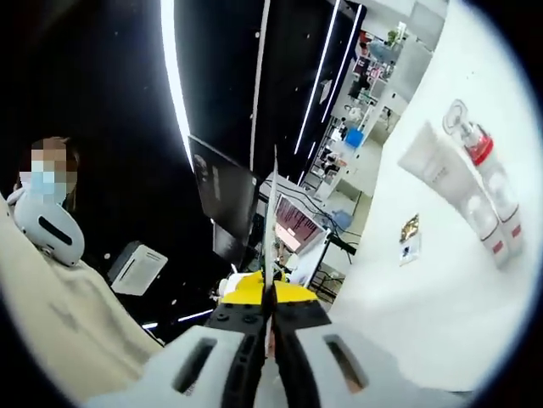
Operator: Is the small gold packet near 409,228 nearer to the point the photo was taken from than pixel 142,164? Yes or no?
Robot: Yes.
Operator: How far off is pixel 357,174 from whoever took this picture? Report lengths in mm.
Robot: 2607 mm.
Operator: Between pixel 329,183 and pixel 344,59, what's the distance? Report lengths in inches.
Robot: 155.3 in.
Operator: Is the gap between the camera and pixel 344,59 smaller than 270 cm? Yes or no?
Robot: No.
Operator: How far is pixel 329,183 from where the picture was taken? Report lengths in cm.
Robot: 358.7 cm.
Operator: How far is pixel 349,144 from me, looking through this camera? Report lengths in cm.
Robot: 260.7 cm.
